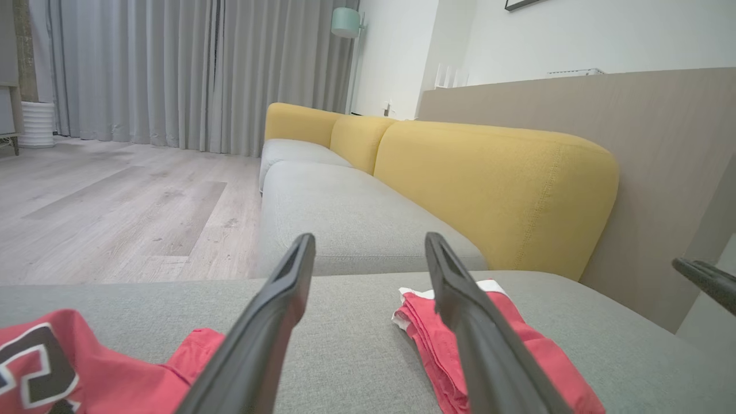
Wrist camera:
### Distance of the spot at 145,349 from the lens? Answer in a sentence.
It's 24.1 cm away.

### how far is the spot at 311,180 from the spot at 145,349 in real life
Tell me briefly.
86.9 cm or so.

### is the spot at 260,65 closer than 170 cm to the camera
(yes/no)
no

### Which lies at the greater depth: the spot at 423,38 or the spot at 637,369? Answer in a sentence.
The spot at 423,38 is more distant.

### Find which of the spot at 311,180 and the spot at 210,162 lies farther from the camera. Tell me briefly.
Probably the spot at 210,162.

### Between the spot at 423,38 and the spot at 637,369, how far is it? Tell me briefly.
approx 203.7 cm

